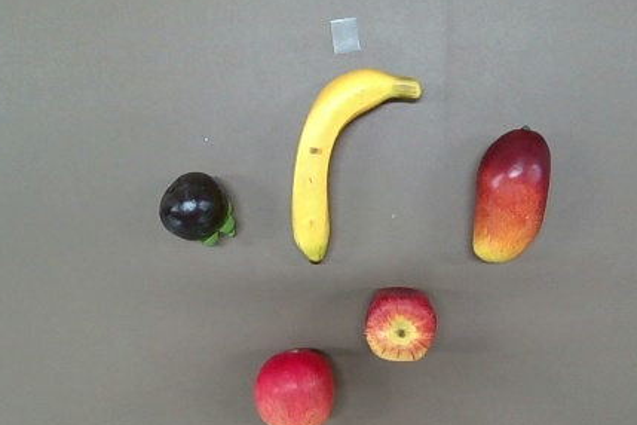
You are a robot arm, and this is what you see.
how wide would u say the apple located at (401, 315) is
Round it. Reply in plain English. 6 cm or so.
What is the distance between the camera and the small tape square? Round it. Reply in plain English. About 53 cm.
